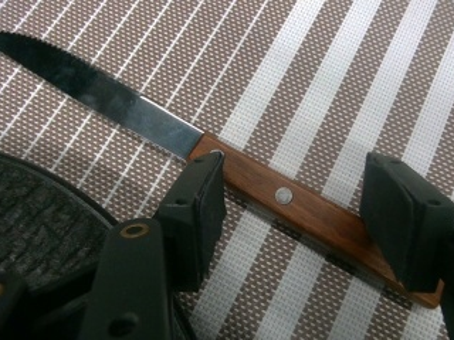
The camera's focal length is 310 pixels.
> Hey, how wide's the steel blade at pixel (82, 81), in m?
0.015 metres
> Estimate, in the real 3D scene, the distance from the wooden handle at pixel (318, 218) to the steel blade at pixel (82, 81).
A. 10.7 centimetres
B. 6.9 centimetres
A
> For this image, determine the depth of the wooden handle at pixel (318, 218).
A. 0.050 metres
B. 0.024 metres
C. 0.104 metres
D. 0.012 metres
C
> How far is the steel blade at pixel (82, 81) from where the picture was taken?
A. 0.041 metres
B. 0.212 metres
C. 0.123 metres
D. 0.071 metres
C
